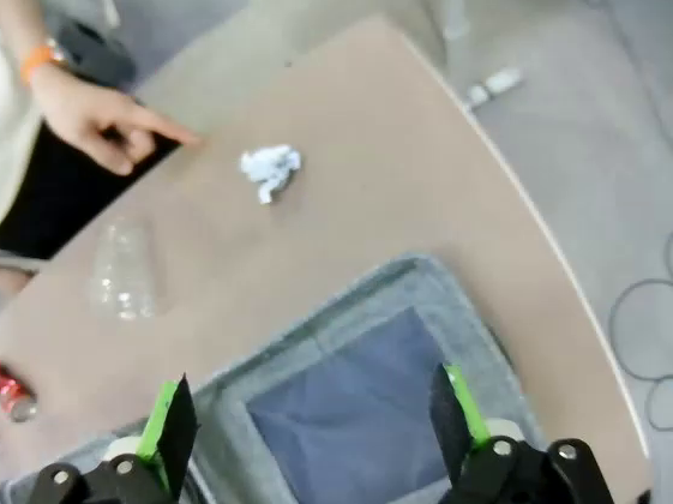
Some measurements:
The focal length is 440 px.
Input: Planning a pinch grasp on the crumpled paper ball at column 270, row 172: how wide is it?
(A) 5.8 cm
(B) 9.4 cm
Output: A
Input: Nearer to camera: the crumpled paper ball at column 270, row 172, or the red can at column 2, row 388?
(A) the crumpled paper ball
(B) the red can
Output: A
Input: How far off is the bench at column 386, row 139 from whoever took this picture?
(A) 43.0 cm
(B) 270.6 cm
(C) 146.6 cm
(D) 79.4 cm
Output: A
